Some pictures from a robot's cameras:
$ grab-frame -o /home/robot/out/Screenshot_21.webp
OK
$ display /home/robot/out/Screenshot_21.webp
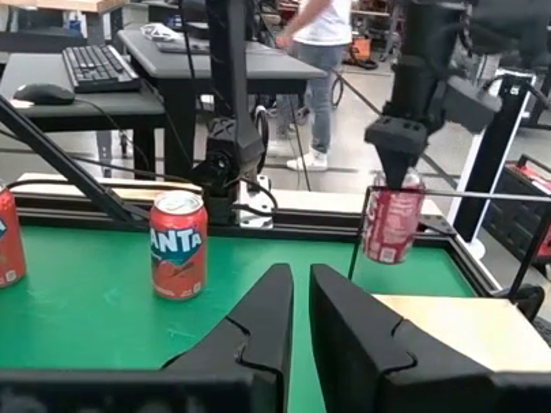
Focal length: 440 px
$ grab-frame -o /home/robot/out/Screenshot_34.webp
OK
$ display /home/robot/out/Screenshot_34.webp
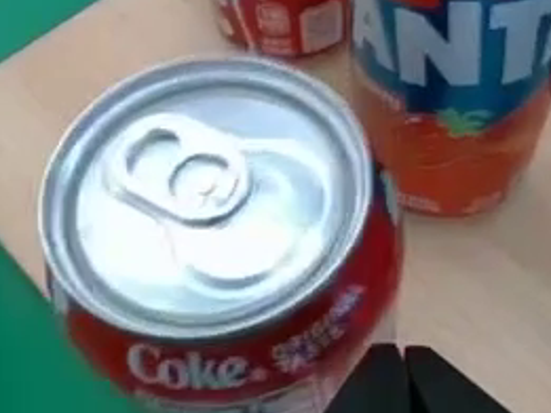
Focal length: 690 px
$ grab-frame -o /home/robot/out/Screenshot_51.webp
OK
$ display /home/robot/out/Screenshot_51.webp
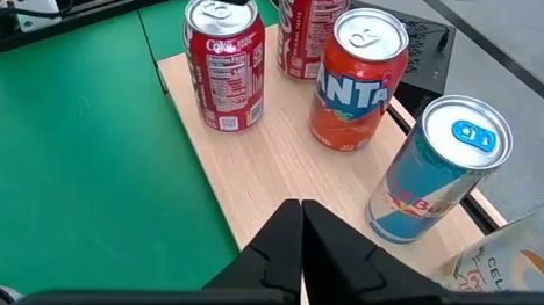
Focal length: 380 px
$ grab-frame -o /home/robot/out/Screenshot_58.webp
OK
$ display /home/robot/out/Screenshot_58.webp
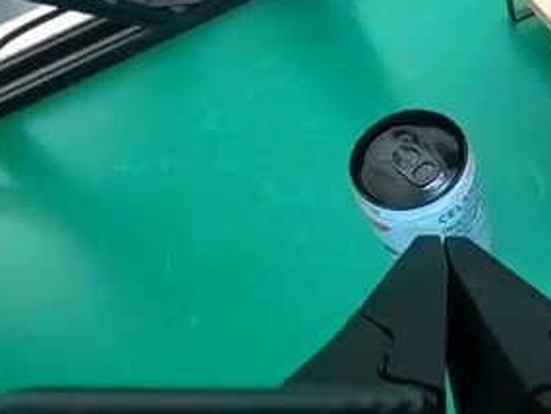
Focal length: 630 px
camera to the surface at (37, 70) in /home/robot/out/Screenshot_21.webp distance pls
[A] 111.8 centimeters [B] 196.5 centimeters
A

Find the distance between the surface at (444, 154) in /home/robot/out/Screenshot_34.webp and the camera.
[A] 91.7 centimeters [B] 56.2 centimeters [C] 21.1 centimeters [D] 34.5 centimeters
C

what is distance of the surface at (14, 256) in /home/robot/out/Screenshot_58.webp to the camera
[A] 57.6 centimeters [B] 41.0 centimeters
A

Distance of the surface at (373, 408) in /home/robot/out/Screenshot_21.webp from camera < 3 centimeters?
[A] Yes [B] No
B

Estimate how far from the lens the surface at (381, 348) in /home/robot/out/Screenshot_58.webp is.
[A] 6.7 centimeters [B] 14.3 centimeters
A

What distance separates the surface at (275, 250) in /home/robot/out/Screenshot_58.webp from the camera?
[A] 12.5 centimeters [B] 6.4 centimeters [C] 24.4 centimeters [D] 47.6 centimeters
D

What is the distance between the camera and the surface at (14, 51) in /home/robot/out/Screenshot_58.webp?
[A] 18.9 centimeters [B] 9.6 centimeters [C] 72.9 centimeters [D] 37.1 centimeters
C

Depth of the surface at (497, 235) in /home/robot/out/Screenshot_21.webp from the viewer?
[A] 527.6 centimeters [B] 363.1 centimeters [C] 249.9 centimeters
C

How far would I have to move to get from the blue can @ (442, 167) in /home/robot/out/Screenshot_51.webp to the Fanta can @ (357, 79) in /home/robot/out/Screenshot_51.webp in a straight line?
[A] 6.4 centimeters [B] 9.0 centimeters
B

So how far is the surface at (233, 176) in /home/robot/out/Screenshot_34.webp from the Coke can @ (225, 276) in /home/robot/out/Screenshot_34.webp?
1.9 centimeters

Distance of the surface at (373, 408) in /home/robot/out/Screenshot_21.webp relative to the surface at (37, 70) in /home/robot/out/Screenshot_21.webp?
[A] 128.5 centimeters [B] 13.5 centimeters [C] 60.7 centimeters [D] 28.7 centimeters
A

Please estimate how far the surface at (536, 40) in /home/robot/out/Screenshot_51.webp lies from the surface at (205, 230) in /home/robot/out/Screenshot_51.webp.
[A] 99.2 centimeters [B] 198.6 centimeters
B

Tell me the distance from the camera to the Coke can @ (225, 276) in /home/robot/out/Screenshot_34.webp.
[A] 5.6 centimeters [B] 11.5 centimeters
B

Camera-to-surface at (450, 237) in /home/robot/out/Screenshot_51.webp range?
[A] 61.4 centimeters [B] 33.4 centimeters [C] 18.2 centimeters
B

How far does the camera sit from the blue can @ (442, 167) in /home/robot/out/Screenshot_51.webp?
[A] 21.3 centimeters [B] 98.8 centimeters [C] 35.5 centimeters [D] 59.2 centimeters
A

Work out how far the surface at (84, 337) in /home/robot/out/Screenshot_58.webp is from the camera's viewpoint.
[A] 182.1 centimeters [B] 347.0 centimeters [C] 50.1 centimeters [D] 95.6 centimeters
C

